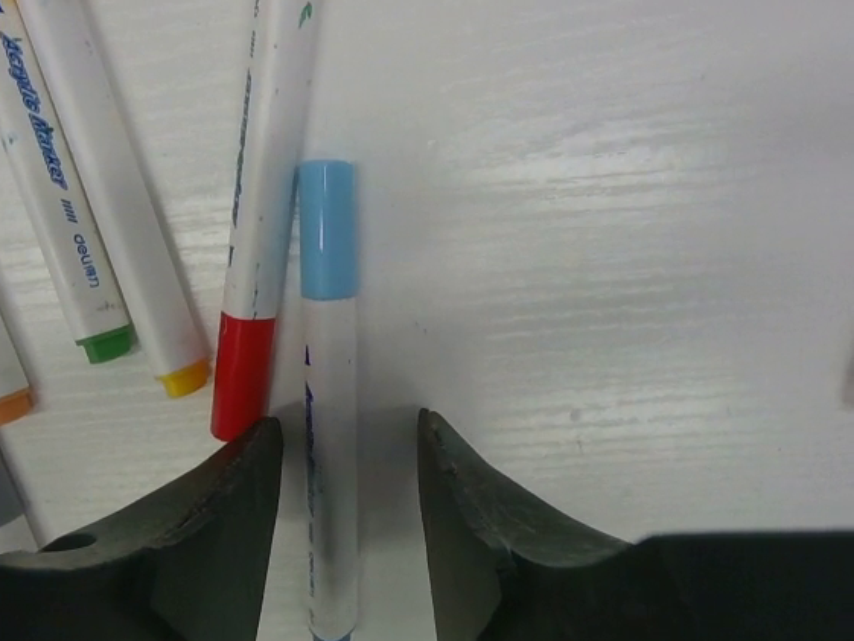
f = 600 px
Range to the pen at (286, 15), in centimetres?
The depth is 12.7 cm.
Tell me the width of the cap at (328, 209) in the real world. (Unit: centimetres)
1.2 cm
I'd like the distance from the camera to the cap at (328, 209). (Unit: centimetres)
I'd say 13.4 cm.
